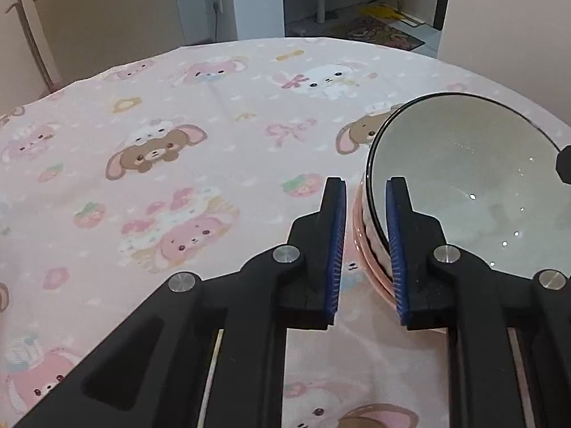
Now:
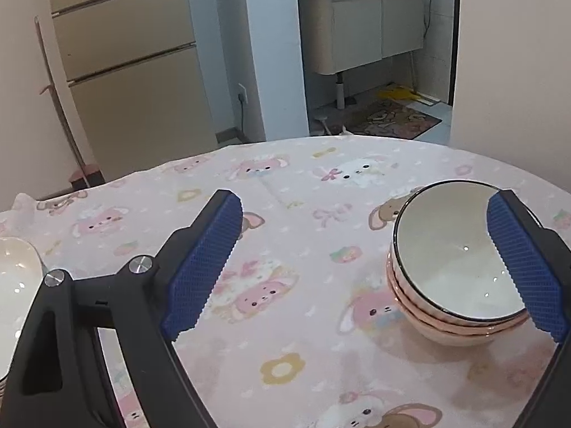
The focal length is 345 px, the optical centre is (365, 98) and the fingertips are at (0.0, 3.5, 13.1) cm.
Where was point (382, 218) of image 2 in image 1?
[353, 139]
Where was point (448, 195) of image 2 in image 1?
[444, 113]
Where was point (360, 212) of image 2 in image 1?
[326, 129]
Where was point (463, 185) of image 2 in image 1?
[462, 100]
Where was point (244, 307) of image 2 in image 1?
[170, 252]
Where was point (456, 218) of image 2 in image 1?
[455, 145]
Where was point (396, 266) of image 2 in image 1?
[366, 206]
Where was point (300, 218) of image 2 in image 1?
[250, 134]
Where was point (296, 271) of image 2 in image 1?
[237, 205]
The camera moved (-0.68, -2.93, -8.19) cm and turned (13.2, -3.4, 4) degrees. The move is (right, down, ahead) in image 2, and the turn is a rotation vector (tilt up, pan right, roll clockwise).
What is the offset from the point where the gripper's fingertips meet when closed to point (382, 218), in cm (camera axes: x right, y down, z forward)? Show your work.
Same point in image 1: (353, 139)
Lens distortion: small
With the camera's turn undone = (353, 139) rotated by (-13.2, 3.4, -4) degrees = (379, 223)
Parallax in y = 223 - 218 = 5 px, too small to triangulate
Depth by eye ≈ 36.0 cm
Right of the camera ≈ 1.9 cm
Down from the camera ≈ 13.1 cm
From the fingertips = (right, down, depth) - fingertips = (1.9, 13.1, 36.0) - (0.0, 3.5, 13.1) = (1.9, 9.6, 22.9) cm
If I closed now, would that point be between the fingertips? no
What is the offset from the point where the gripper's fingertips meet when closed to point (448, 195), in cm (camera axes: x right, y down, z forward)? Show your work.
Same point in image 1: (444, 113)
Lens distortion: too large to triangulate
Depth by eye ≈ 24.9 cm
Right of the camera ≈ 6.3 cm
Down from the camera ≈ 7.3 cm
From the fingertips = (right, down, depth) - fingertips = (6.3, 7.3, 24.9) - (0.0, 3.5, 13.1) = (6.3, 3.8, 11.8) cm
If I closed now, would that point be between the fingertips? no
